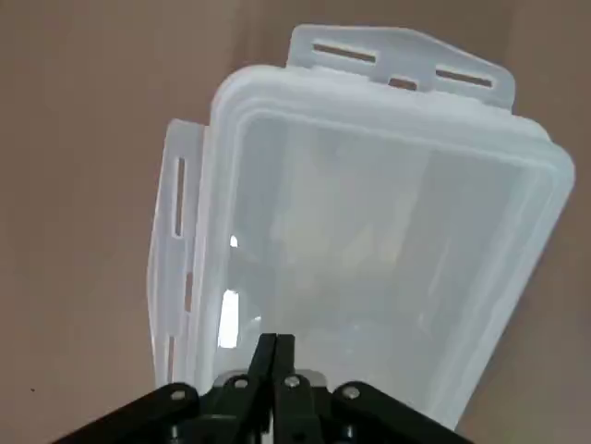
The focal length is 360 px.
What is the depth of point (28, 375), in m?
0.338
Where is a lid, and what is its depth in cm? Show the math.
Location: (376, 219)
Endpoints: (158, 189), (543, 245)
Span in the image = sqrt((543 - 158)^2 + (245 - 189)^2) = 389 px
Actual span: about 26.5 cm
Depth = focal length * actual span / span in the image = 360 * 26.5 / 389 = 24.5 cm
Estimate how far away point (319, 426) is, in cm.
8.1
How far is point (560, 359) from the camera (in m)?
0.342
